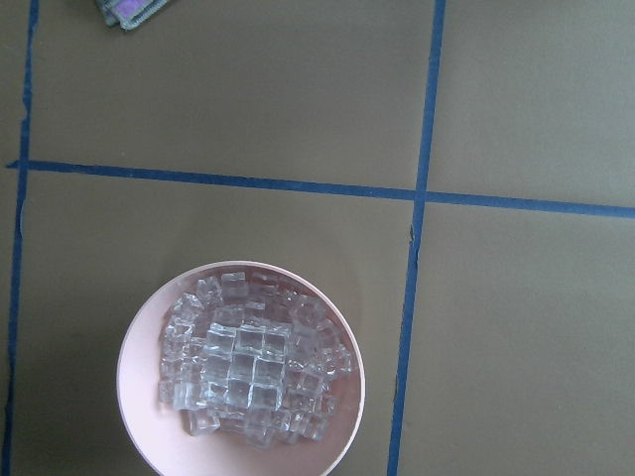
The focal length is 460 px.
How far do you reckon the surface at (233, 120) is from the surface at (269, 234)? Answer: Measured point to point, the surface at (233, 120) and the surface at (269, 234) are 118 millimeters apart.
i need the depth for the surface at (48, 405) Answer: The distance from the camera to the surface at (48, 405) is 479 millimeters.
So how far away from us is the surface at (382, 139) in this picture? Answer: The distance from the camera to the surface at (382, 139) is 446 millimeters.
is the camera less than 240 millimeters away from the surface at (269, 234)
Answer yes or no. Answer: no
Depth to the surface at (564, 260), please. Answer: The z-distance from the camera to the surface at (564, 260) is 441 millimeters.
